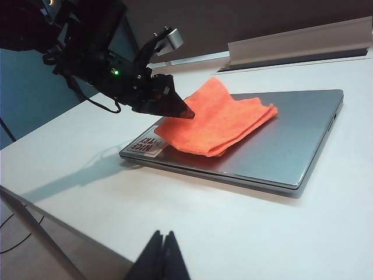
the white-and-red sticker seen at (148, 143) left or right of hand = left
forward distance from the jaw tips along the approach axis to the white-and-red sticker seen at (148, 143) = 34.2 centimeters
